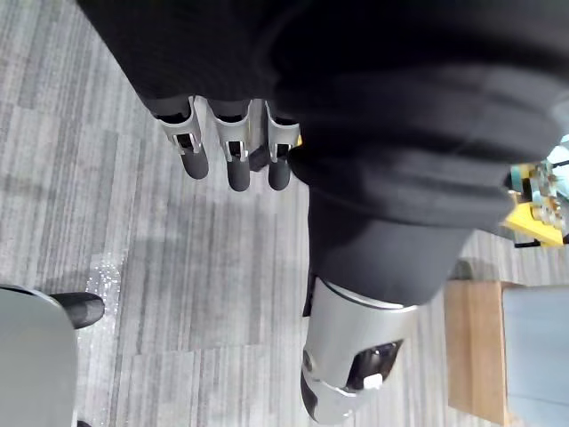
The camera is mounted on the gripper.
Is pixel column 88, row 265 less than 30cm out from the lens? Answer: no
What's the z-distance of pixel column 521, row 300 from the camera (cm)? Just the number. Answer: 104.4
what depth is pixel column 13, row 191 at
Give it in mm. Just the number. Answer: 484
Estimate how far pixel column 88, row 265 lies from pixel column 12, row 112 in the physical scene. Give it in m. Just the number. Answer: 0.319
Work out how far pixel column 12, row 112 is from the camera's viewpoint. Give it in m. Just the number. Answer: 0.501
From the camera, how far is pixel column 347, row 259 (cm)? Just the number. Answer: 7.3
